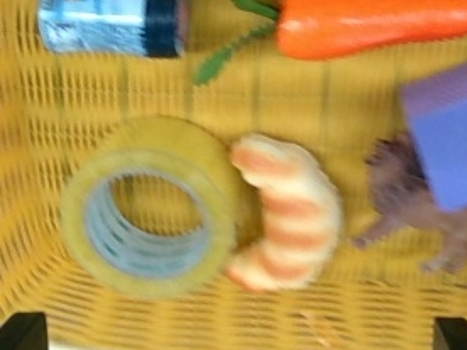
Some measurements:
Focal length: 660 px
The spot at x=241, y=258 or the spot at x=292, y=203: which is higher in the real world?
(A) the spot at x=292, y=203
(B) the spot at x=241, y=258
A
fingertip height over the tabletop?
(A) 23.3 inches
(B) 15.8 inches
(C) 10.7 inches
C
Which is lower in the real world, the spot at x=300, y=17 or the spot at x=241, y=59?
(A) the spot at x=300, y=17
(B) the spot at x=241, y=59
B
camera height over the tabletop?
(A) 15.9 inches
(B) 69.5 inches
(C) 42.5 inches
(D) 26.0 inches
A
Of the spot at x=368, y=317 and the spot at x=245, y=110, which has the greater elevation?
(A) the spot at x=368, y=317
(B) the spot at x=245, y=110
A
